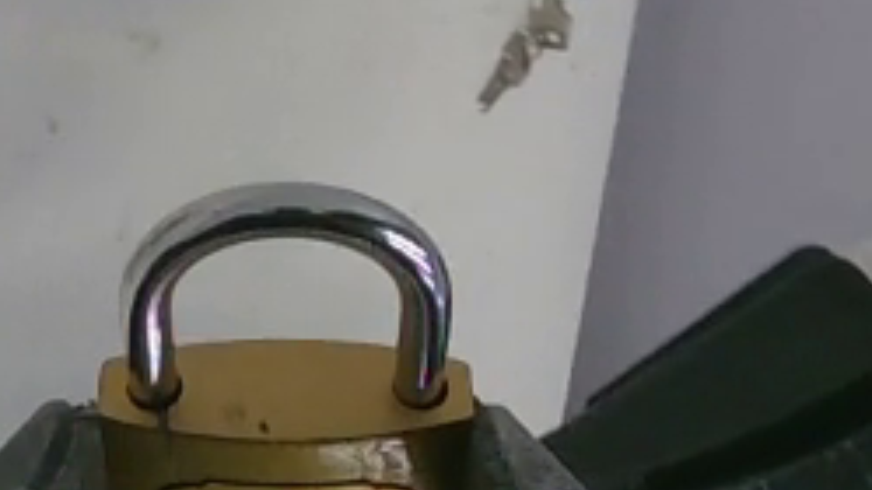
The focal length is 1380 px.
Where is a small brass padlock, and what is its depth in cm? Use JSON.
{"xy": [278, 467], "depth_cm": 12.9}
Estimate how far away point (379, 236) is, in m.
0.122
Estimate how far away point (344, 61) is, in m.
0.442
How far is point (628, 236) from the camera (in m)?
0.737
